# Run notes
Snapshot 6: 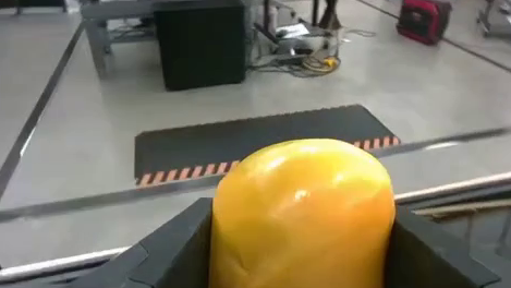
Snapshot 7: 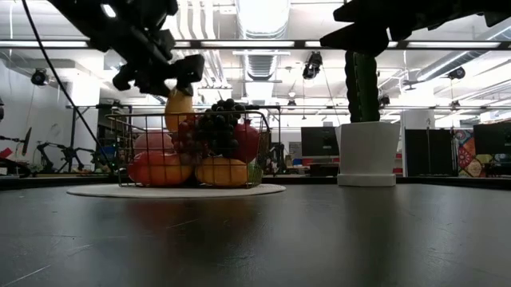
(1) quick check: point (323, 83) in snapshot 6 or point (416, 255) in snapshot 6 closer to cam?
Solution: point (416, 255) in snapshot 6
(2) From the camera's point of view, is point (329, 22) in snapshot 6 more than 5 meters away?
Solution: no
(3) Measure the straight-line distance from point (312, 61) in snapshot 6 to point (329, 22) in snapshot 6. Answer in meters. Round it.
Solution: approximately 0.6 meters
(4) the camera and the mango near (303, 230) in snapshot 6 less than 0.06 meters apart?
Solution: no
